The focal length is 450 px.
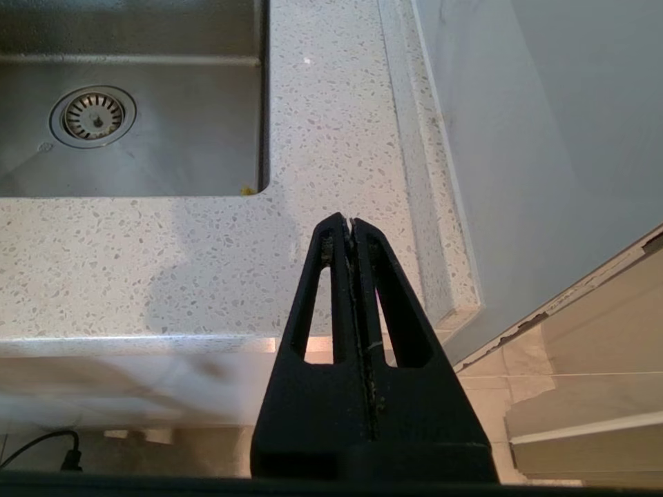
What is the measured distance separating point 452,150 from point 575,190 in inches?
4.18

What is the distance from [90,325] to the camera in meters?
0.27

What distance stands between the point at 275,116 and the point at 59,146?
388 millimetres

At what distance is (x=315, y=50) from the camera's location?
362 mm

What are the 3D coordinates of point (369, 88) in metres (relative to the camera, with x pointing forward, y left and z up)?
(0.343, -0.029, 0.123)

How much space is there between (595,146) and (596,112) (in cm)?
1.1

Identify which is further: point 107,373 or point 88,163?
point 88,163

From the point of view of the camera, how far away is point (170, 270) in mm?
291

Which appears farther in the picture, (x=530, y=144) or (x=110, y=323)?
(x=110, y=323)

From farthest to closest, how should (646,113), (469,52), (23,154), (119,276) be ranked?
(23,154) > (119,276) > (469,52) > (646,113)

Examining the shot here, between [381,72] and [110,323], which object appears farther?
[381,72]

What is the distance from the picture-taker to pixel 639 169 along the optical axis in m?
0.14

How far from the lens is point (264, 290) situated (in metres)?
0.29

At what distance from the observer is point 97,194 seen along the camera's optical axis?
21.04 inches

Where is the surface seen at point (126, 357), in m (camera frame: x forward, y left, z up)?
(0.292, 0.138, -0.073)

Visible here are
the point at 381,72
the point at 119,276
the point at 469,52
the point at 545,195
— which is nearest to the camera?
the point at 545,195

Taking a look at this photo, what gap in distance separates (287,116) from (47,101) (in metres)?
0.45

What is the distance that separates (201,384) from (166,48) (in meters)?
0.47

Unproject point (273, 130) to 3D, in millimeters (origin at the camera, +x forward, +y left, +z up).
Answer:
(323, 43, 86)

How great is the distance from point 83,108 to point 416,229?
522mm

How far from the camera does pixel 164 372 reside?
0.33 m

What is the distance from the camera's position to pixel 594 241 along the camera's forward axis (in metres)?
0.16

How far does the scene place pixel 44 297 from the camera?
0.28 metres
